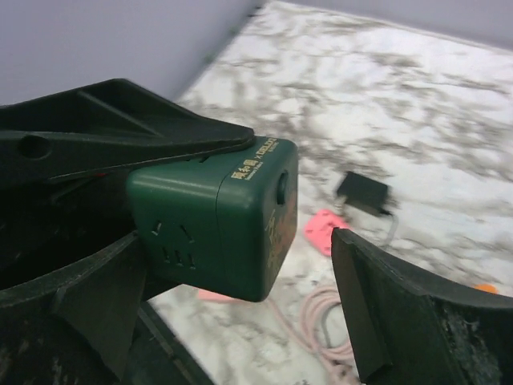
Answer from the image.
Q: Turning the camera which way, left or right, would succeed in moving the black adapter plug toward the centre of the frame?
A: right
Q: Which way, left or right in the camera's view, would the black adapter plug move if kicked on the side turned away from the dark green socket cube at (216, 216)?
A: left
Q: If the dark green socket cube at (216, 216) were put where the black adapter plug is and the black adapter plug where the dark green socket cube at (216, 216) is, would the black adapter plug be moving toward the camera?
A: yes
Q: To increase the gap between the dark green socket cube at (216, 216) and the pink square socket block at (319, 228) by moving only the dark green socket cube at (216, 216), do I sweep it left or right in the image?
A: left
